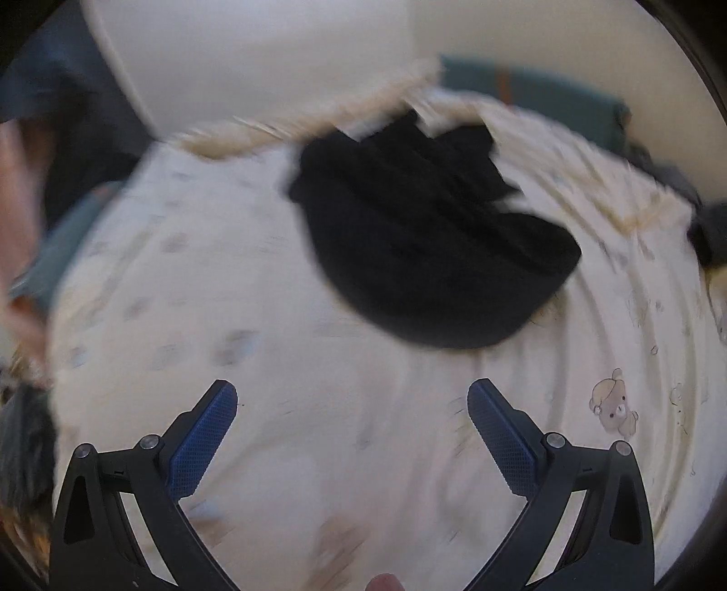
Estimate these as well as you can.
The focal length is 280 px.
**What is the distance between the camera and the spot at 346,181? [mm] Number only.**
390

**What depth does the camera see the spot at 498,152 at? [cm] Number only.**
48.6

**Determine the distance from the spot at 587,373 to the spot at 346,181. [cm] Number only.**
39.0

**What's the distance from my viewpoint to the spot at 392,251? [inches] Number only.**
12.0

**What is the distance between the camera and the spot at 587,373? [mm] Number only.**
180

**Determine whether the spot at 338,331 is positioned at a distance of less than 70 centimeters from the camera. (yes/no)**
Yes

